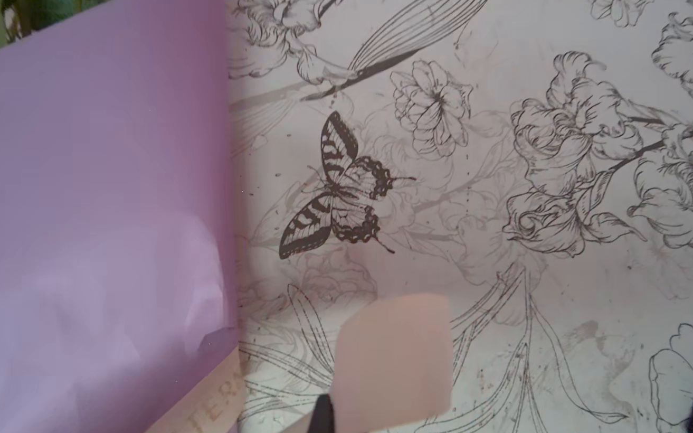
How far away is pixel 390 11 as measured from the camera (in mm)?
247

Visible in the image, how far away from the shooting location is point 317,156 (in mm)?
219

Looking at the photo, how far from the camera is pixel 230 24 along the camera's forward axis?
0.23m

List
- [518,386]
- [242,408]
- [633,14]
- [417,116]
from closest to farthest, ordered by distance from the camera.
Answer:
[242,408], [518,386], [417,116], [633,14]

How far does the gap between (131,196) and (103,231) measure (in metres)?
0.02

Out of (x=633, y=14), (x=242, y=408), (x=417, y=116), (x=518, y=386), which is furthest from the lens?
(x=633, y=14)

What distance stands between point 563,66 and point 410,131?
0.12m

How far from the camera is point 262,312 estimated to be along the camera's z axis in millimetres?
196

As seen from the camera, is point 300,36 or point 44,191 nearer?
point 44,191

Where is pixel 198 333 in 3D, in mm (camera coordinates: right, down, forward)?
(-70, 51, 165)

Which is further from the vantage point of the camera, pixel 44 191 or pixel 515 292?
pixel 515 292

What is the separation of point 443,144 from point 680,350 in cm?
18.2

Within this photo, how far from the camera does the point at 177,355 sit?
162 mm

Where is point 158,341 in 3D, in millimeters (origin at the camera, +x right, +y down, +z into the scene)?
(-85, 52, 158)

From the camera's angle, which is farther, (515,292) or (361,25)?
(361,25)

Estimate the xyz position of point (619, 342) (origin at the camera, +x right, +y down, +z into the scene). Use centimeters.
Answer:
(16.1, 6.9, 21.8)

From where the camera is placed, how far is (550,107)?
24.6 cm

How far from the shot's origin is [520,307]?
0.705 ft

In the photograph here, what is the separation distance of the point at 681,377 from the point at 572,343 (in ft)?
0.22

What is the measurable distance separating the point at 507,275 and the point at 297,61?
18.1 cm

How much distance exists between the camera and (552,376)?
209mm

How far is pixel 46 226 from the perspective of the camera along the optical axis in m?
0.14

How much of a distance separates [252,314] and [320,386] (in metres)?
0.05
